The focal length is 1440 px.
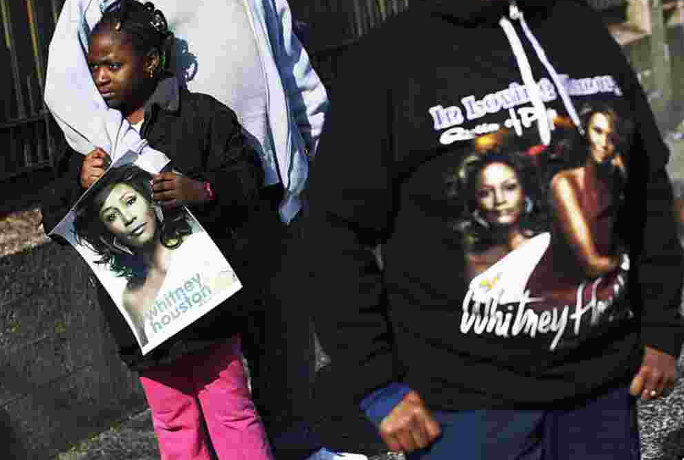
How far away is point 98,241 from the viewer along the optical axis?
12.8 feet

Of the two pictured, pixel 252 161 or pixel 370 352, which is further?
pixel 252 161

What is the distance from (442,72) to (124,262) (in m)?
1.51

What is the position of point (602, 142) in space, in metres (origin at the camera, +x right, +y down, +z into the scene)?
(0.50, -0.17, 2.75)

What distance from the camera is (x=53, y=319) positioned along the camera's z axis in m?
5.33

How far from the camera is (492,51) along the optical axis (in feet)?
8.98

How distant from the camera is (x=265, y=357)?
4528mm

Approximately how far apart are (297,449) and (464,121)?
230cm

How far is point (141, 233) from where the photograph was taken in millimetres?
3916

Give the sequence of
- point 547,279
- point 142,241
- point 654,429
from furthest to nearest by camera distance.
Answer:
point 654,429
point 142,241
point 547,279

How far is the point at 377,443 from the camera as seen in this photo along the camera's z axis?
5122mm

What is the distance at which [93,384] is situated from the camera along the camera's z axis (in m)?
5.49

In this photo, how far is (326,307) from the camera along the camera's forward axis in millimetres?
2762

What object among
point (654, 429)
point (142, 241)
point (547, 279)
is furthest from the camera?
point (654, 429)

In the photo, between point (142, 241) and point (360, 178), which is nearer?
point (360, 178)

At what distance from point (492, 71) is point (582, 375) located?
0.60 metres

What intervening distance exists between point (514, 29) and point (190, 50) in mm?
1650

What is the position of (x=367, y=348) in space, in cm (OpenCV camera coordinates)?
(5, 23, 273)

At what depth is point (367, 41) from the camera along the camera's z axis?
109 inches

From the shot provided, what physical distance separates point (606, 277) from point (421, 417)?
44 centimetres

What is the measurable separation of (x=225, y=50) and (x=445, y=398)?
1.79 m

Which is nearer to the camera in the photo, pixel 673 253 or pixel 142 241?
pixel 673 253

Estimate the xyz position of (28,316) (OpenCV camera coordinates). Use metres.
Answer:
(-1.14, 0.31, 5.23)
